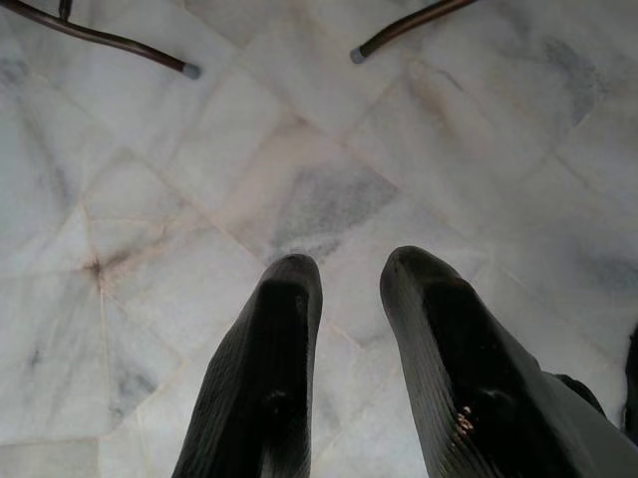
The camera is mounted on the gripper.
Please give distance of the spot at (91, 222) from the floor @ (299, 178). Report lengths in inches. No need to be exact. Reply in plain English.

I get 18 inches.

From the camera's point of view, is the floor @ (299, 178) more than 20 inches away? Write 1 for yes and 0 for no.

1

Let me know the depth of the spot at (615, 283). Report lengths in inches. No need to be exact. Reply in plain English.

The camera is 24 inches from the spot at (615, 283).

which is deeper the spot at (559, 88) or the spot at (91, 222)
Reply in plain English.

The spot at (91, 222) is deeper.

